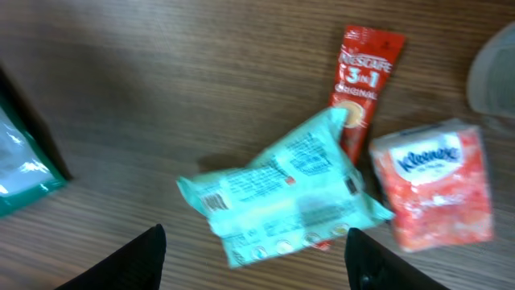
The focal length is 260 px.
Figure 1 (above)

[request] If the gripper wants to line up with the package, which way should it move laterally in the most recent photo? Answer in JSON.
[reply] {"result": "right"}
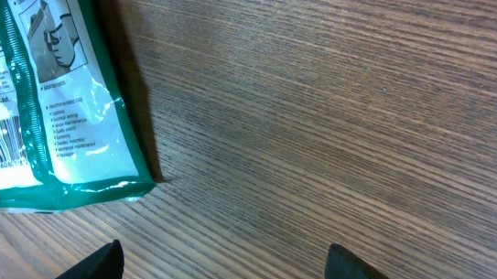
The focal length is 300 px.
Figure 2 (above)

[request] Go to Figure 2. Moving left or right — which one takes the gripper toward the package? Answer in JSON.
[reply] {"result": "left"}
